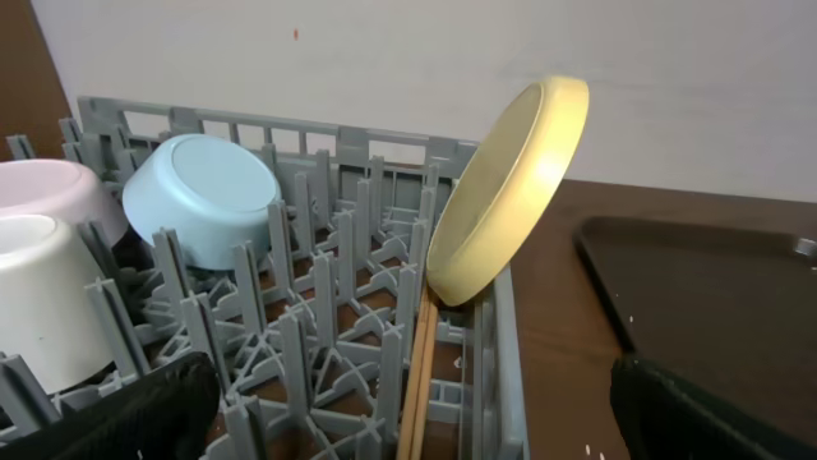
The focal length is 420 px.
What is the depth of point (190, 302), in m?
0.213
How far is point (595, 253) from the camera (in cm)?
43.8
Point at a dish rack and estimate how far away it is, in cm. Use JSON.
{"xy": [299, 320], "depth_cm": 21.1}
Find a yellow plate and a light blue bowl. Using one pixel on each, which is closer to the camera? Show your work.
Yellow plate: at (517, 166), depth ~ 22.9 cm
Light blue bowl: at (202, 189), depth ~ 30.5 cm
Depths: 22.9 < 30.5
Answer: yellow plate
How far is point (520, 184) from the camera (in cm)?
22.4
